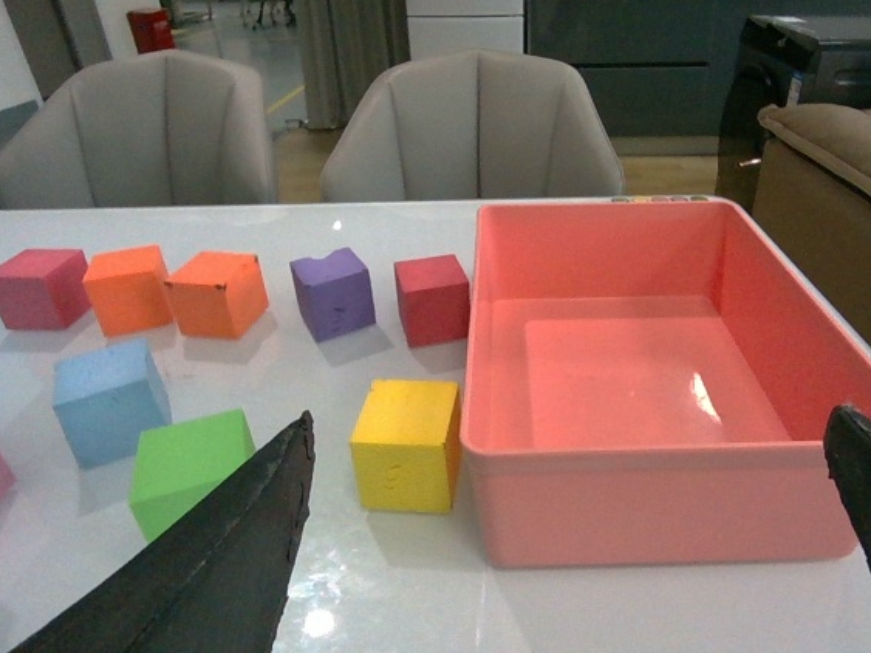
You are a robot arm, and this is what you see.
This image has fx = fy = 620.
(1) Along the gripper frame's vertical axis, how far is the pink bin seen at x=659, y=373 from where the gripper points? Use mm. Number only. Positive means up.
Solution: -255
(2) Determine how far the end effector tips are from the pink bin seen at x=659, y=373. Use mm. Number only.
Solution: 447
